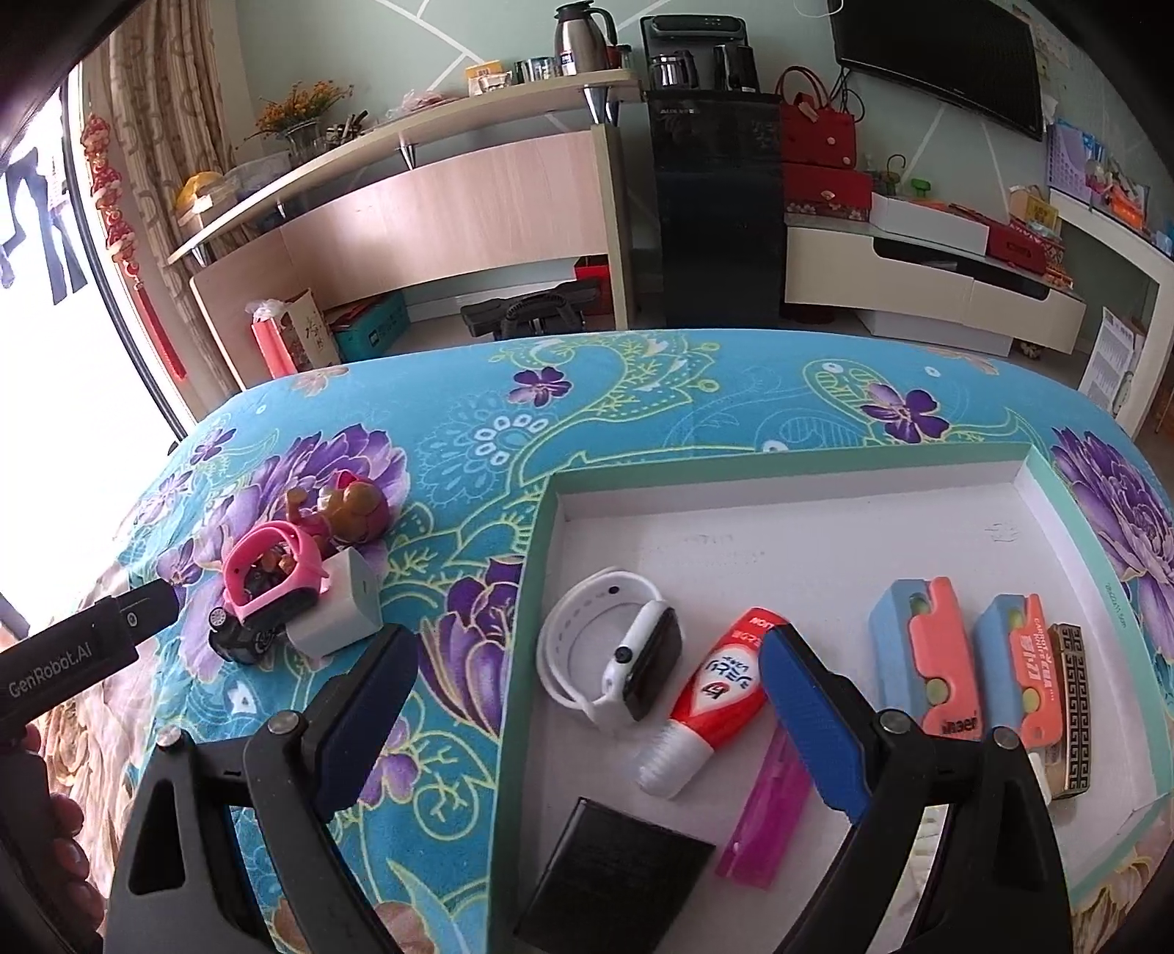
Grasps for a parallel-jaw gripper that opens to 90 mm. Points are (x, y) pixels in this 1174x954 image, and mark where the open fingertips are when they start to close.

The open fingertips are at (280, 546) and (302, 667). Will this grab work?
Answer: Yes

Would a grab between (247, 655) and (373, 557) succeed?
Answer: Yes

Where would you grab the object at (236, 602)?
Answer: [[239, 625], [366, 545]]

